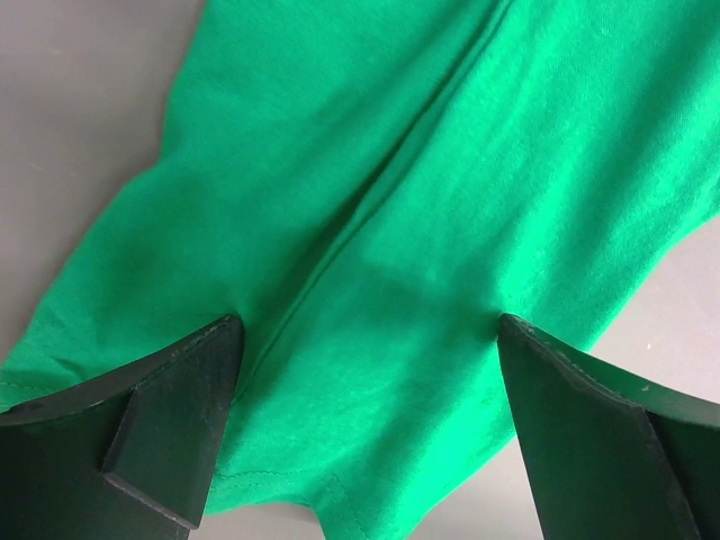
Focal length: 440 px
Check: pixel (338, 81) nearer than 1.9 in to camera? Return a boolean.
false
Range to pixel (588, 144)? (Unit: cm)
13.0 cm.
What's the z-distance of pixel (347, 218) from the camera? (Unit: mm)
Pixel (347, 218) sits about 130 mm away.
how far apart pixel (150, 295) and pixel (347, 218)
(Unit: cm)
I get 6.4 cm.
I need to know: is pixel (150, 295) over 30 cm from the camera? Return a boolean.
false
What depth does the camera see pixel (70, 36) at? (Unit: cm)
I'd say 10.6 cm.
